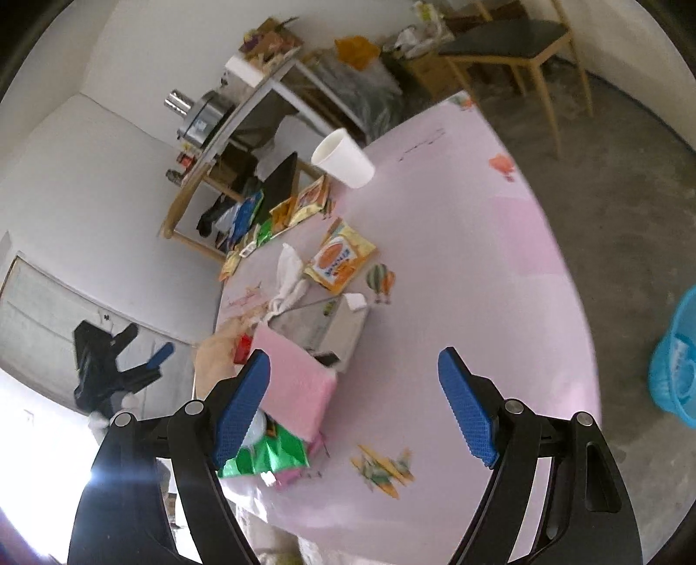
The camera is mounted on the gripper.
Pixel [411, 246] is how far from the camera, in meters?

0.262 meters

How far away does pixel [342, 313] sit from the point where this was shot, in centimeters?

25.9 centimeters

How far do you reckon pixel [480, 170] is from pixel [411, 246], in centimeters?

11.3 centimeters

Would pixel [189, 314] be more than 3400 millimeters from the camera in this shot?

no

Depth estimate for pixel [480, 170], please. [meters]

0.242 meters

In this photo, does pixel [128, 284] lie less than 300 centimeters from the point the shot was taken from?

yes

